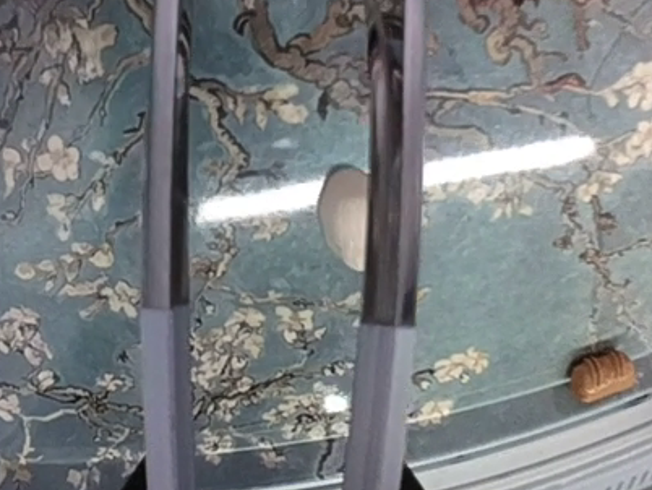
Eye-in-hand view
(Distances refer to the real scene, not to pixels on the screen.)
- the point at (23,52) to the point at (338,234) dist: 117 mm
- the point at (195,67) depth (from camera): 159 mm
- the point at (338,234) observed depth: 179 mm
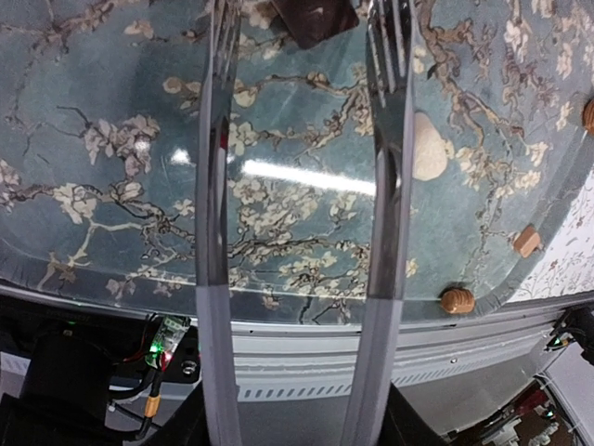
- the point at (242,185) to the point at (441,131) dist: 112 mm
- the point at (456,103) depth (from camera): 151 mm
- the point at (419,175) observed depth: 151 mm
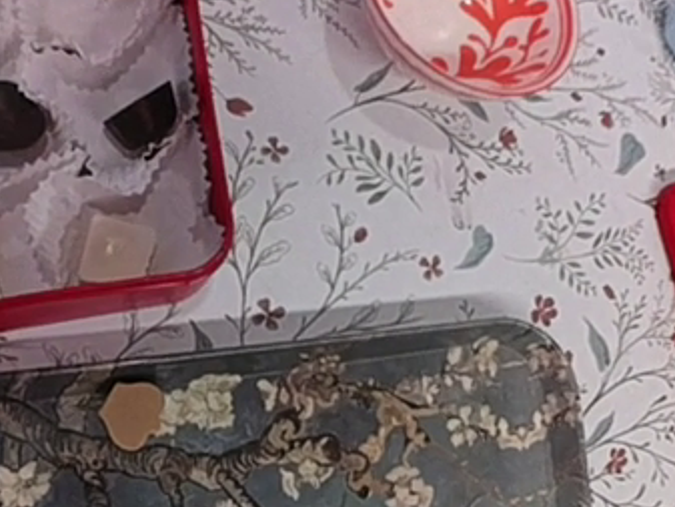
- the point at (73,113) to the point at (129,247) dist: 61 mm
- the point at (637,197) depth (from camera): 381 mm
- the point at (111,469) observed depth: 256 mm
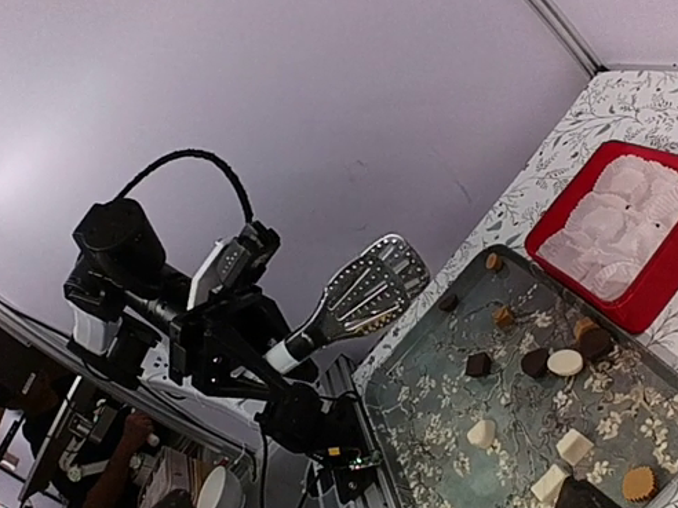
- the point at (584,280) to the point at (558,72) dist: 496 mm
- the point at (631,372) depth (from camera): 365 mm
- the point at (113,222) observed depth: 364 mm
